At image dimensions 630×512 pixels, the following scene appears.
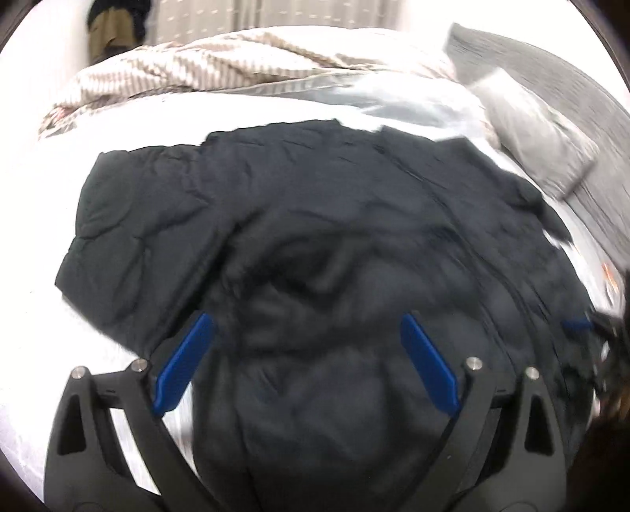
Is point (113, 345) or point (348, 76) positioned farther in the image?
point (348, 76)

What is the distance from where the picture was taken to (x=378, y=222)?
198 millimetres

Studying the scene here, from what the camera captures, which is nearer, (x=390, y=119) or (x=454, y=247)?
(x=454, y=247)

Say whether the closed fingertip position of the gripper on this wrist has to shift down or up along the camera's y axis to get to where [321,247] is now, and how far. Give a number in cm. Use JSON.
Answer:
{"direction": "up", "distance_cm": 3.7}

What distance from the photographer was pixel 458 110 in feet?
1.977

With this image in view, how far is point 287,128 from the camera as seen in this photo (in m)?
0.314

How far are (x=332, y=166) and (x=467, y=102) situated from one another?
78.8cm

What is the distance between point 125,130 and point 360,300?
1.685 ft

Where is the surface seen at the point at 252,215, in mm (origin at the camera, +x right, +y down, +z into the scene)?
(-41, -27, 184)

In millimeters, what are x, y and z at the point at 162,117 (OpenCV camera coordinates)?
(-299, -278, 386)

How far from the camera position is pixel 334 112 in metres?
0.503

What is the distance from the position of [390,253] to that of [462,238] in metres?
0.101

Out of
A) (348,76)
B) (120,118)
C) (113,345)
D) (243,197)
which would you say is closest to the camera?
(113,345)

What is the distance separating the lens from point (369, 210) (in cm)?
20.7

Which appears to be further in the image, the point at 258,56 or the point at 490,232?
the point at 258,56

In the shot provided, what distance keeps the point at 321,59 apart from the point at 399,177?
50.7 centimetres

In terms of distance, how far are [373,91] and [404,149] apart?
318 millimetres

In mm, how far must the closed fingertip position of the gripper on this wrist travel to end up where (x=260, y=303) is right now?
32

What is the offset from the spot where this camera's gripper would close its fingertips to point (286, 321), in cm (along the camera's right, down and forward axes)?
(-1.1, 0.8, 1.1)

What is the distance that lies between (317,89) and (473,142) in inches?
21.39

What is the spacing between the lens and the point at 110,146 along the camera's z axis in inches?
11.63

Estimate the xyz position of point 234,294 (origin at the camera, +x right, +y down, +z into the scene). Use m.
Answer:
(-0.045, 0.028, 0.148)

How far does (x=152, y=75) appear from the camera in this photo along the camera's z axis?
0.445 m

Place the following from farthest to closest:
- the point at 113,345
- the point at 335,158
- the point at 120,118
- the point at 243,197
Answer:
the point at 120,118 → the point at 335,158 → the point at 243,197 → the point at 113,345

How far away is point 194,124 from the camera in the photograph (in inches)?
14.42

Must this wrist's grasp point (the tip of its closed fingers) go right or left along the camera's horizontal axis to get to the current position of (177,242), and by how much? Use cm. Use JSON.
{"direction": "left", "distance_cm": 9.3}

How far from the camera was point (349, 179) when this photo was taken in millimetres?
242
